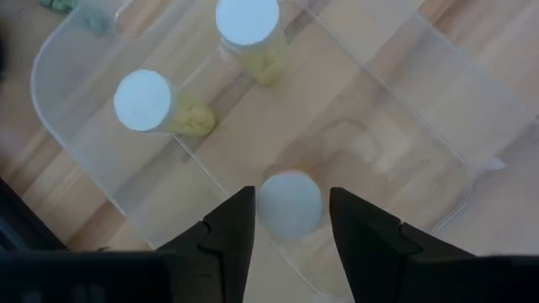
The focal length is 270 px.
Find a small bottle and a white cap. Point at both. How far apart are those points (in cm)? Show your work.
Small bottle: pixel (156, 108), depth ≈ 11.5 cm
White cap: pixel (246, 17), depth ≈ 11.1 cm
Offset across the image ≈ 5.3 cm
Depth offset = 11.5 - 11.1 = 0.4 cm
Total distance = √(offset across the image² + depth offset²) = √(5.3² + 0.4²) = 5.3 cm
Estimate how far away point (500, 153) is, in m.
0.161
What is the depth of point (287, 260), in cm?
17.3
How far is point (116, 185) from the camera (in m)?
0.184
